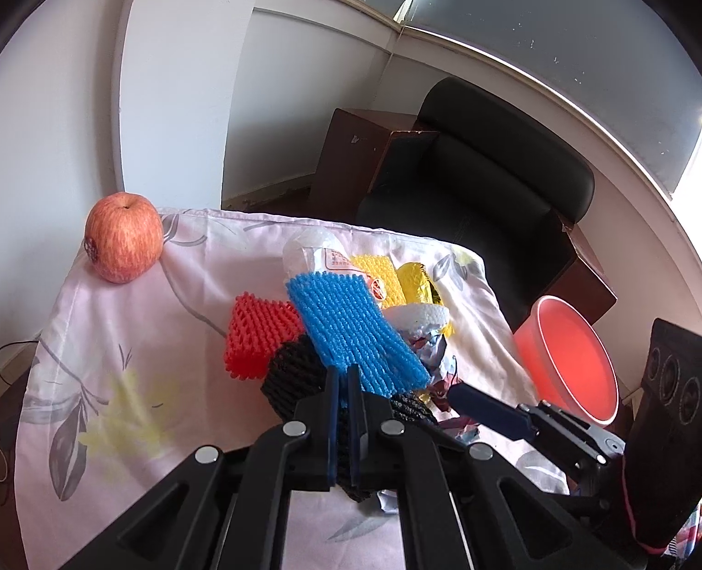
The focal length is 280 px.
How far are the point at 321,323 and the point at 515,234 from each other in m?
1.039

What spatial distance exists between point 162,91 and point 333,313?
563 millimetres

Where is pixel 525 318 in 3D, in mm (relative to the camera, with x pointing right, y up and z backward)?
(452, -78, -627)

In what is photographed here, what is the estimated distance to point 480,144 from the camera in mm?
932

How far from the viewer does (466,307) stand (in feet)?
1.044

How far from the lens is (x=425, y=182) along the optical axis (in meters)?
0.972

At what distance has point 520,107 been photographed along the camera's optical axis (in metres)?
0.887

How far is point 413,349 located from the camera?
7.25 inches

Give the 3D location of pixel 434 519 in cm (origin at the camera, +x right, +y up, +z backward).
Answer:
(1.8, -4.8, -4.1)

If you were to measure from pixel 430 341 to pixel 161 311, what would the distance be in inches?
8.45

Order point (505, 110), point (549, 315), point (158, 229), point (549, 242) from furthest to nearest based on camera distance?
point (505, 110), point (549, 242), point (549, 315), point (158, 229)

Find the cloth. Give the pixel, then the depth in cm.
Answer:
(130, 340), 17.1 cm

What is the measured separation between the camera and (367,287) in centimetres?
18.6

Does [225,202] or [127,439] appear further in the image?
[225,202]

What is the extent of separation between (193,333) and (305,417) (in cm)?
15.7

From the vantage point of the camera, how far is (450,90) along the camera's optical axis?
35.86 inches

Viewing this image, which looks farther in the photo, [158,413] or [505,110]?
[505,110]

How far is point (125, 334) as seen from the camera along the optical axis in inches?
6.78
